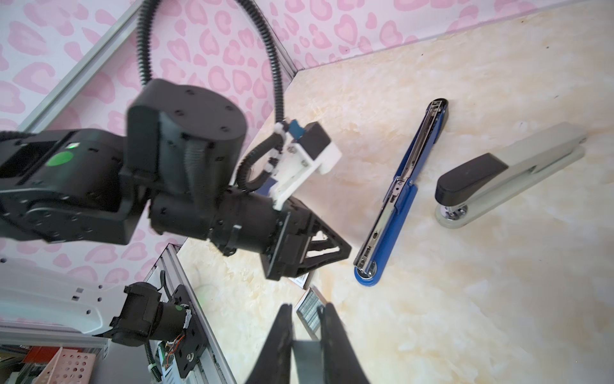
<question>How far away from the viewer does the spot at pixel (497, 190) sit? A rough figure will do. Tell me briefly.</question>
<answer>Around 0.26 meters.</answer>
<question>How far does the spot at pixel (370, 281) lie from the point of view of this shot? A rough figure will do. Tell me briefly.</question>
<answer>Roughly 0.29 meters from the viewpoint.</answer>
<question>Checking: how far is the spot at pixel (497, 42) from my camera right now? A rough figure will do. Tell me briefly.</question>
<answer>Close to 0.36 meters.</answer>
<question>I'm wondering how far the spot at pixel (80, 94) is from the spot at pixel (105, 172). A rough figure will do. Tell me briefly.</question>
<answer>I'd say 0.57 meters.</answer>
<question>For this image, determine the depth of the spot at pixel (80, 94). A rough figure will do. Tell me briefly.</question>
<answer>I'd estimate 0.52 meters.</answer>
<question>Tell me the distance from the viewpoint to the spot at pixel (520, 32). A rough figure will do. Tell me briefly.</question>
<answer>The depth is 0.34 meters.</answer>
